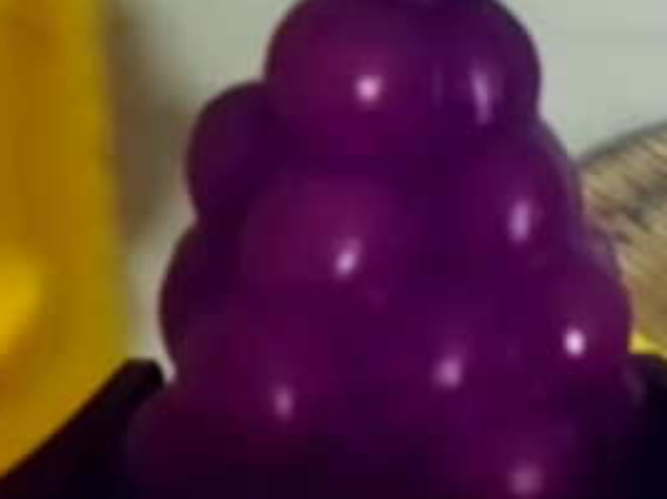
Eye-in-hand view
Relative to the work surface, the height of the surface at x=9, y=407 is seventeen millimetres.
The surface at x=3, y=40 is zero millimetres above the work surface.
